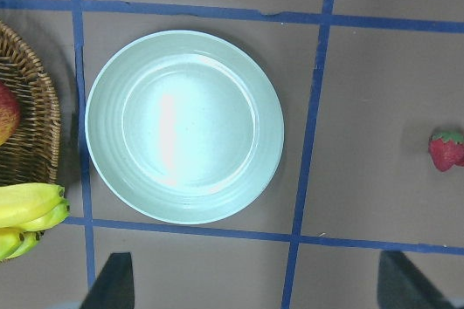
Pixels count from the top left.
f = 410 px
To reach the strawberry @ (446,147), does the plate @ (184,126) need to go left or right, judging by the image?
right

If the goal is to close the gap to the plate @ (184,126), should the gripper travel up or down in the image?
up

